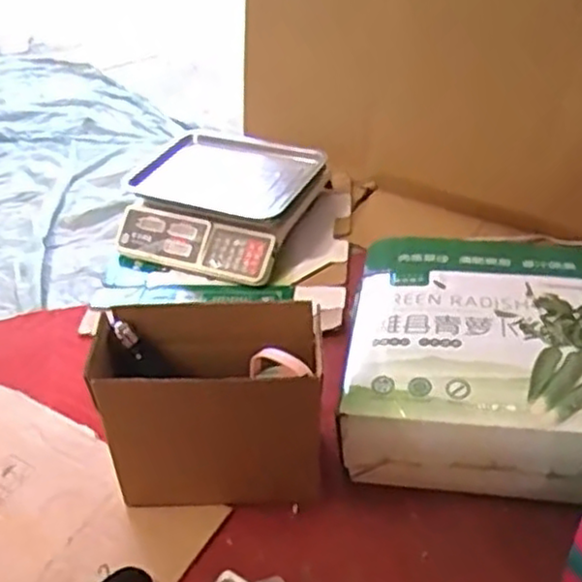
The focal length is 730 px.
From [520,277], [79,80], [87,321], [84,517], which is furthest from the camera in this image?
[79,80]

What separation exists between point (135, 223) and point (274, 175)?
0.292 metres

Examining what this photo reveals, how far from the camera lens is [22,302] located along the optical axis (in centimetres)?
140.9

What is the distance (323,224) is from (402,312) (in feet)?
1.450

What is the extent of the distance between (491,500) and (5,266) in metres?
1.064

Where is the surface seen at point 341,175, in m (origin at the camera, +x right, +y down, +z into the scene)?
(0.108, -0.247, 1.556)

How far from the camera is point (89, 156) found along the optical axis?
1.870 meters

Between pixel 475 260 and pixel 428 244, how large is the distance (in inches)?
3.13

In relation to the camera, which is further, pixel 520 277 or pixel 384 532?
pixel 520 277

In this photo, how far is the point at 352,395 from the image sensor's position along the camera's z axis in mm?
928

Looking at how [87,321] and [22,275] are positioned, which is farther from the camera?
[22,275]

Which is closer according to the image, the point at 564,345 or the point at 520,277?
the point at 564,345

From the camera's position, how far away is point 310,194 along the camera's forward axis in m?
1.416

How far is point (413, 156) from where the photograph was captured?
4.948 ft

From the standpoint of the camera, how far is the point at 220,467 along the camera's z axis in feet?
3.030

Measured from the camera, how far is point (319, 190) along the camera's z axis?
1451 mm

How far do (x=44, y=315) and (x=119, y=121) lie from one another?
2.855ft

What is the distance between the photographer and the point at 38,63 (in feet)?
8.057

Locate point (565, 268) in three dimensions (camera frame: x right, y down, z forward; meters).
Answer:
(0.400, -0.033, 1.072)

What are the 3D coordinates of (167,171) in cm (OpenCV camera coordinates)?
(-25.0, -24.0, 145.7)

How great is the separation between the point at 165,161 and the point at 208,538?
2.764ft

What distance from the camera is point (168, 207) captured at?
1384 millimetres

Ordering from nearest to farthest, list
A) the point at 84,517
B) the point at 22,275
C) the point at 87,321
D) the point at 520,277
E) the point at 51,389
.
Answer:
the point at 84,517 → the point at 520,277 → the point at 51,389 → the point at 87,321 → the point at 22,275
